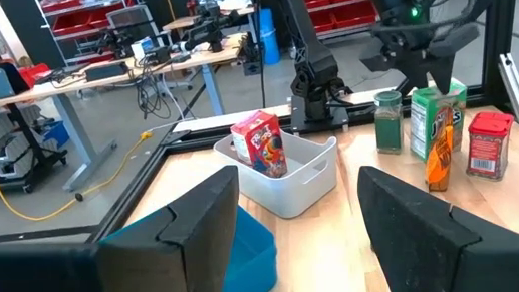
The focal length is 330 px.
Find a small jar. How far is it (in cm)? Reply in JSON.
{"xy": [390, 136], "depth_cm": 57.6}
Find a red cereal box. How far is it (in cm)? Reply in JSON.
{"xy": [255, 131], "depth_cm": 52.5}
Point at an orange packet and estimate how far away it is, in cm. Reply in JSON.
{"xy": [439, 160], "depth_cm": 45.7}
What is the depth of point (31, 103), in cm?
279.3
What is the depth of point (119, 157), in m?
2.842
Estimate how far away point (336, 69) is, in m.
0.669
